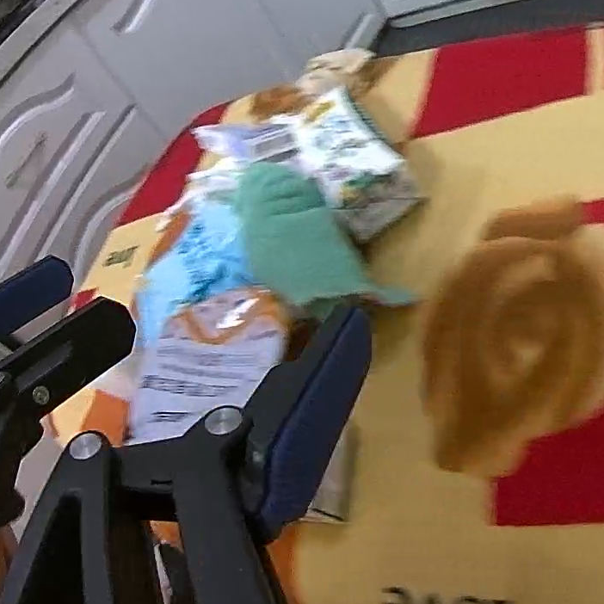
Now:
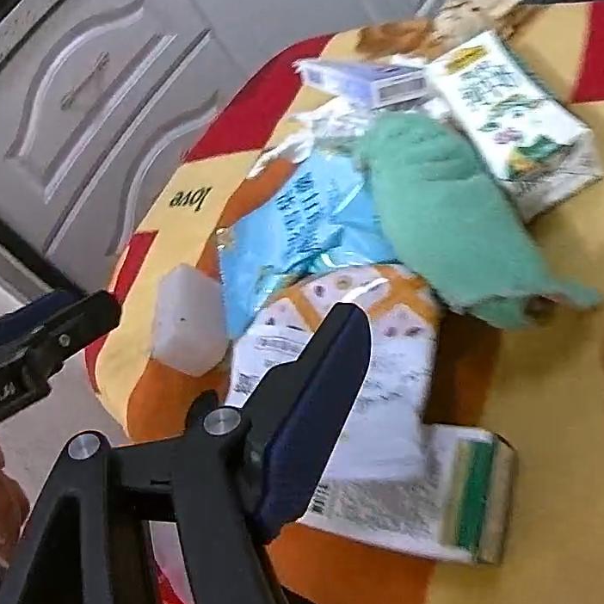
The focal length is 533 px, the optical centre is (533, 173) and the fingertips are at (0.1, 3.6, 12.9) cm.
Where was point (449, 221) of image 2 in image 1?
[289, 245]
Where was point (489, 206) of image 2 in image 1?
[321, 231]
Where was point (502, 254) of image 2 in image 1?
[327, 267]
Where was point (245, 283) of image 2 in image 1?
[159, 316]
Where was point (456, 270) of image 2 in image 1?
[291, 283]
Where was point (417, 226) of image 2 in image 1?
[265, 252]
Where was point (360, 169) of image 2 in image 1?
[237, 213]
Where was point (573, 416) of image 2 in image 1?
[396, 395]
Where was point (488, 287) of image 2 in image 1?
[312, 293]
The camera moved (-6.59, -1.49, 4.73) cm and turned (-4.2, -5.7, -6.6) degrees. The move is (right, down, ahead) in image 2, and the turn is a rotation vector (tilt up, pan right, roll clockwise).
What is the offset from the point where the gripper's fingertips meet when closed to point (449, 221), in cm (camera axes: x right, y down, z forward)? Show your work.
Match in image 1: (289, 245)
Lens distortion: too large to triangulate
Depth ≈ 21.2 cm
Right of the camera = (x − centre x) × depth ÷ focal length = (449 − 533) × 21.2 ÷ 533 = -3.3 cm
Down from the camera = (y − centre y) × depth ÷ focal length = (221 − 173) × 21.2 ÷ 533 = 1.9 cm
From the fingertips = (right, down, depth) − fingertips = (-3.3, 1.9, 21.2) − (0.1, 3.6, 12.9) = (-3.4, -1.7, 8.3) cm
Between the fingers? no
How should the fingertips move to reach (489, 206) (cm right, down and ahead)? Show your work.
Match in image 1: (321, 231)
Lens distortion: too large to triangulate
Depth ≈ 22.0 cm
Right of the camera = (x − centre x) × depth ÷ focal length = (489 − 533) × 22.0 ÷ 533 = -1.8 cm
Down from the camera = (y − centre y) × depth ÷ focal length = (206 − 173) × 22.0 ÷ 533 = 1.4 cm
From the fingertips = (right, down, depth) − fingertips = (-1.8, 1.4, 22.0) − (0.1, 3.6, 12.9) = (-1.9, -2.2, 9.1) cm
Between the fingers? no
